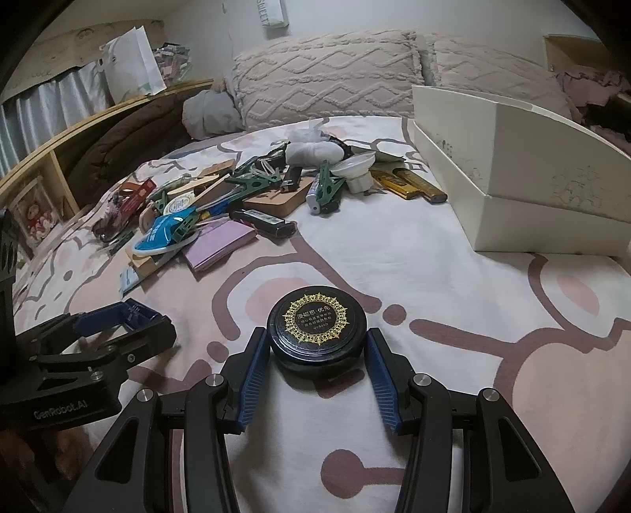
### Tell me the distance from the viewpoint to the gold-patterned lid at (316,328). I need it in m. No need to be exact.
0.11 metres

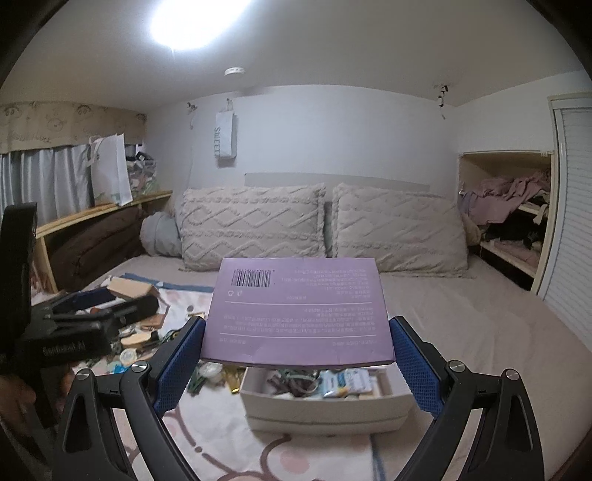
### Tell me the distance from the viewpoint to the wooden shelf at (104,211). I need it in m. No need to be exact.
0.80 metres

